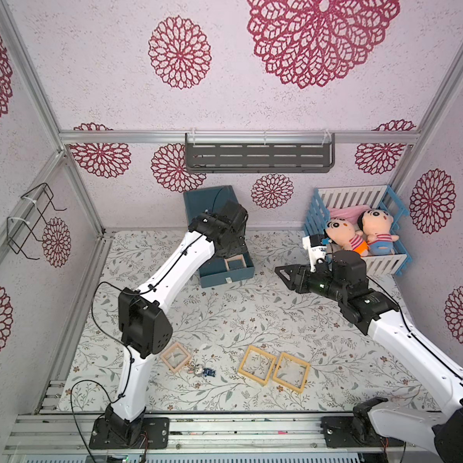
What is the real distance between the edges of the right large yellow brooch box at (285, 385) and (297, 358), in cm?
8.7
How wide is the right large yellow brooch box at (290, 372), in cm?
9.5
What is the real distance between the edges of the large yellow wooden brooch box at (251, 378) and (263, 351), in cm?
8.9
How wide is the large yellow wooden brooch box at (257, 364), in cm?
9.7
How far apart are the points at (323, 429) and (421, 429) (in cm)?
30.2
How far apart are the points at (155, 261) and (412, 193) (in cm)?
98.6
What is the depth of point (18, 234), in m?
0.744
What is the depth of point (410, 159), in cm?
100.1
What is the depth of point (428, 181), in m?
0.951
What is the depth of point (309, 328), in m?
0.953
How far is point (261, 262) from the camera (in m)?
1.128
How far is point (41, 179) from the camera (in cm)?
86.4
